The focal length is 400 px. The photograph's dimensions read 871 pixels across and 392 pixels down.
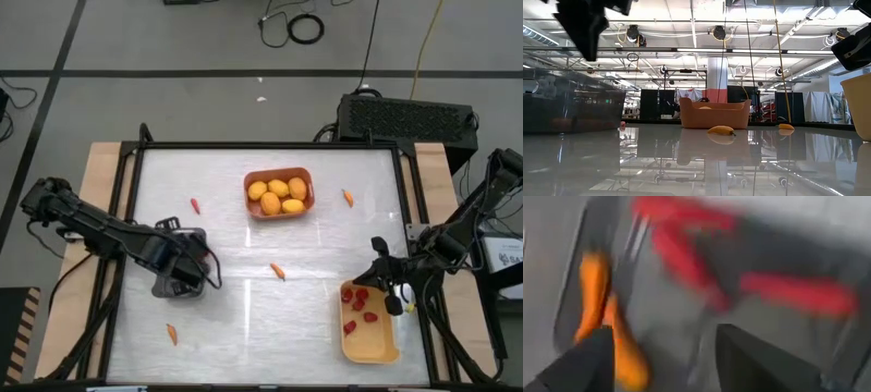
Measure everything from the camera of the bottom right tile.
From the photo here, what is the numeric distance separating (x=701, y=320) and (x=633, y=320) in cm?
4.1

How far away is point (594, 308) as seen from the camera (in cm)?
23.2

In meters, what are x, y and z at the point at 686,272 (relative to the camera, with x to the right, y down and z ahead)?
(-0.007, -0.012, 0.226)

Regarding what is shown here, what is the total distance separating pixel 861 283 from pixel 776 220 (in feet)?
0.175

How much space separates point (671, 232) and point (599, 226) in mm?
43

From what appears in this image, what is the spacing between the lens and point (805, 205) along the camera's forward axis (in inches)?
8.51

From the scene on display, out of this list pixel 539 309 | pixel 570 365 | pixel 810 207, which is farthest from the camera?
pixel 539 309

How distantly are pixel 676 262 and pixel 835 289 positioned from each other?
84mm

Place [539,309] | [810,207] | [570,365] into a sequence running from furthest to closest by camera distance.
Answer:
[539,309] → [810,207] → [570,365]

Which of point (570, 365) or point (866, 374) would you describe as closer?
point (570, 365)

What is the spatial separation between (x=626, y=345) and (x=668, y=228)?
74 millimetres

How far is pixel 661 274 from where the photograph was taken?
9.12 inches

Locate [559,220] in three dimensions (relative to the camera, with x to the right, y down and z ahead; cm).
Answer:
(-8.3, -4.4, 23.1)

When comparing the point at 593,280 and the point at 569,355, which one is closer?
the point at 569,355

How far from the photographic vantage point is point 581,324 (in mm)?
239

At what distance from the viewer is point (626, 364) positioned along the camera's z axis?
0.240 meters

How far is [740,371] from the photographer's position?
8.9 centimetres

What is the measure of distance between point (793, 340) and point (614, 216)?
0.398 feet

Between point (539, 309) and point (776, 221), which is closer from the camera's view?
point (776, 221)

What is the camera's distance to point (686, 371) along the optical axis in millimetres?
243

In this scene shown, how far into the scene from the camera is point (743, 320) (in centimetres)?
23.2

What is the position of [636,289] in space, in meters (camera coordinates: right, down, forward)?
(-0.036, -0.003, 0.235)

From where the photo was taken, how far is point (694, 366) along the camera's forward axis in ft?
0.792
